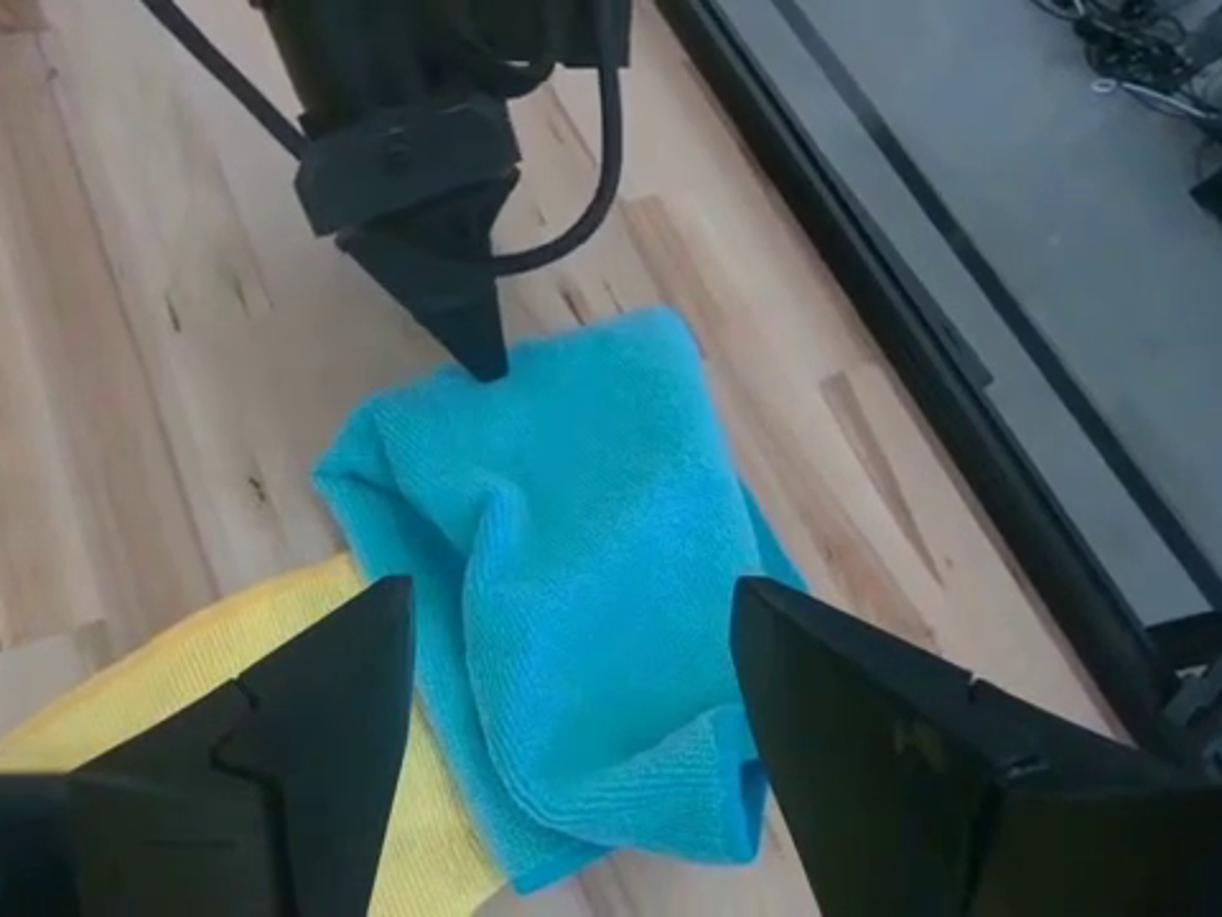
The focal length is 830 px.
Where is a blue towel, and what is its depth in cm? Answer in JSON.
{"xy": [535, 487], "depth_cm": 28.3}
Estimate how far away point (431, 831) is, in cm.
24.9
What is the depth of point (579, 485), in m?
0.282
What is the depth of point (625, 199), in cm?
40.0
